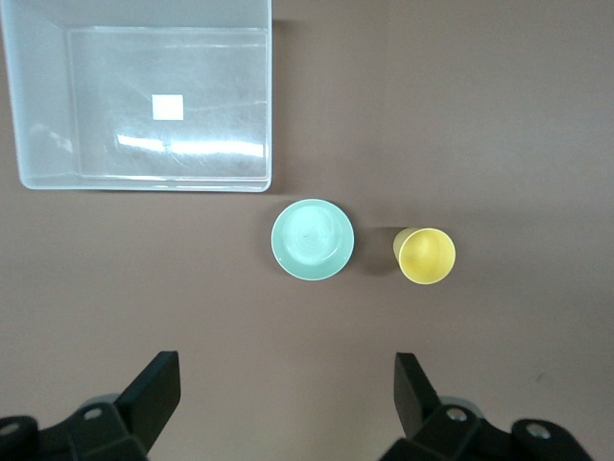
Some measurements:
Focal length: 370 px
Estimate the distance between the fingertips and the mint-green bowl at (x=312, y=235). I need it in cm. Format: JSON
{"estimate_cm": 41.9}
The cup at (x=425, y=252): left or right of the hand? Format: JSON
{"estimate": "right"}
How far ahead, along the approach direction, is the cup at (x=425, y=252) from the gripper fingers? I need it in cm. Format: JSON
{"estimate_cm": 40.6}
